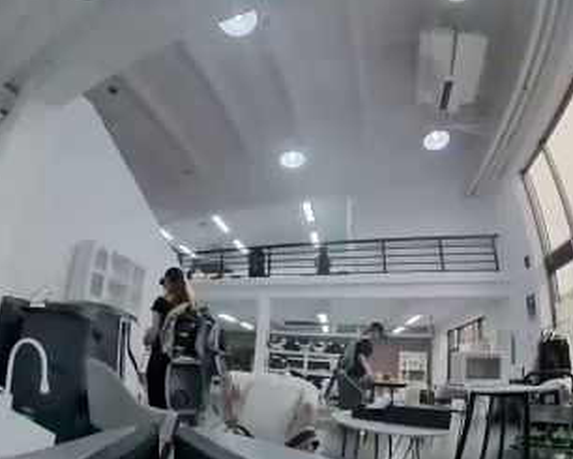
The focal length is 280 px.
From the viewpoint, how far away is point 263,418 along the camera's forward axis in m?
1.32

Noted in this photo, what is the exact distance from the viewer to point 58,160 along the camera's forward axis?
224.3 cm

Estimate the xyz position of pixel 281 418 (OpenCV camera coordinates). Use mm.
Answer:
(42, 956, 1301)

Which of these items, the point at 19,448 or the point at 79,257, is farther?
the point at 79,257

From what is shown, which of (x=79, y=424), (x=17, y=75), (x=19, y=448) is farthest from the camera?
(x=17, y=75)

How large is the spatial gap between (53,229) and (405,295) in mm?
6121

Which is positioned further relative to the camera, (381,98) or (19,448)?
(381,98)

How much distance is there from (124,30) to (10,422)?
1.87 meters

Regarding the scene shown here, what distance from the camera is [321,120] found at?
6078 mm

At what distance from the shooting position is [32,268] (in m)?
1.77

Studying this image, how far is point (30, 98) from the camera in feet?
3.99

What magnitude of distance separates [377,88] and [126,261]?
17.130ft

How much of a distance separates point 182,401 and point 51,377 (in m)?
0.96

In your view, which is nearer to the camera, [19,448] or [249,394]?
[19,448]

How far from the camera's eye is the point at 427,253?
6222mm

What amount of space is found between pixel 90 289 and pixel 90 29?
2206 millimetres

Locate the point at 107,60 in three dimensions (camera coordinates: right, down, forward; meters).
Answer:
(-0.871, -0.990, 1.270)

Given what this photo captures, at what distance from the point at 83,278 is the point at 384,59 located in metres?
5.63

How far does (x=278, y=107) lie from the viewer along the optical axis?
5.76 m

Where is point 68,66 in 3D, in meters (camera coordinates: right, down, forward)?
(-1.123, -1.028, 1.228)

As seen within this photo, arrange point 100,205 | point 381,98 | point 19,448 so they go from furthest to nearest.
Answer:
point 381,98, point 100,205, point 19,448

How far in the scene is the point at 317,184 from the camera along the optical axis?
7.03 m

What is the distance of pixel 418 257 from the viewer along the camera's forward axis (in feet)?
20.55
